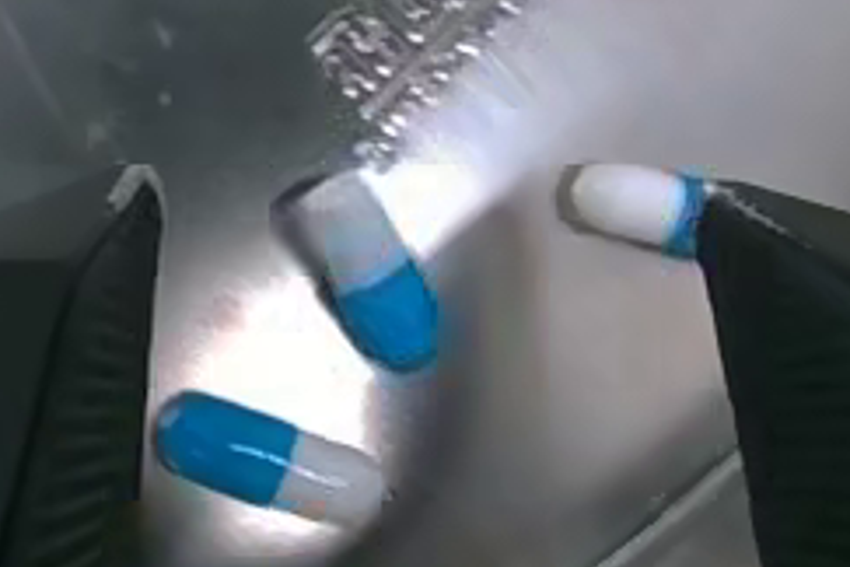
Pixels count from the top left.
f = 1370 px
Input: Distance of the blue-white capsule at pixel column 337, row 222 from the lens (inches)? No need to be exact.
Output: Depth: 5 in.
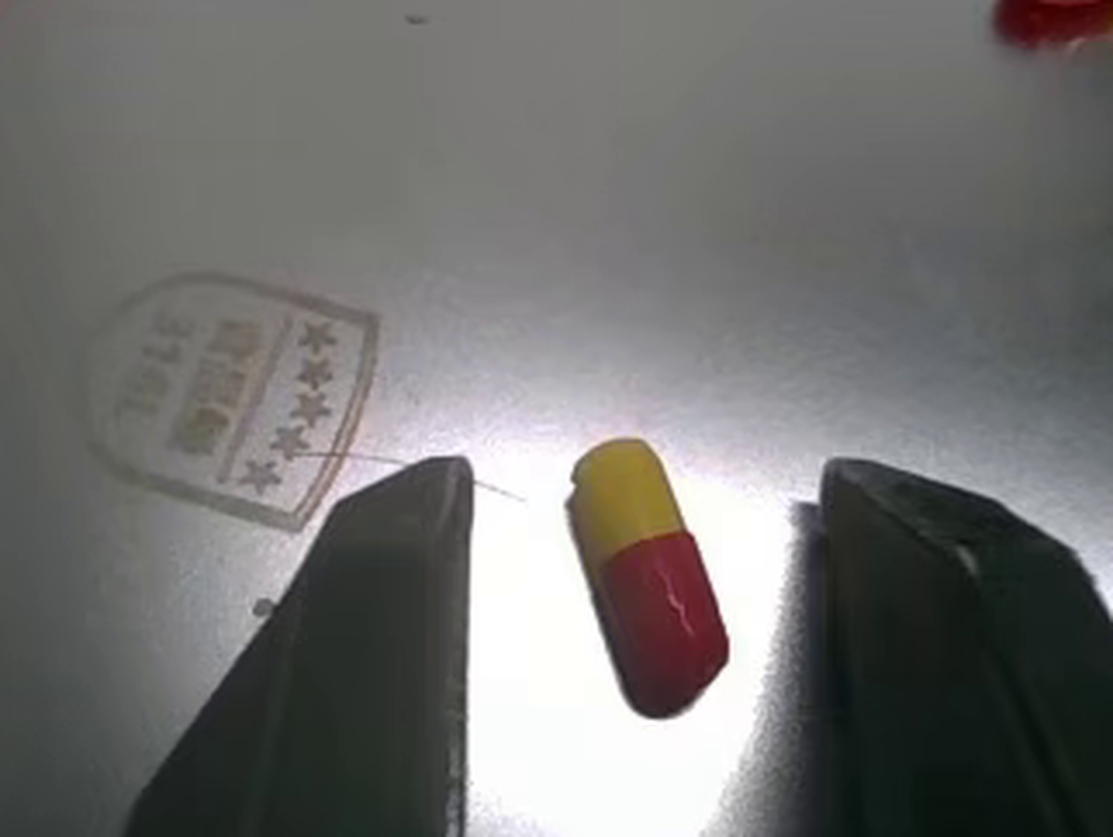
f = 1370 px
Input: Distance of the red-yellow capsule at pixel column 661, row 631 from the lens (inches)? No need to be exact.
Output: Depth: 4 in.
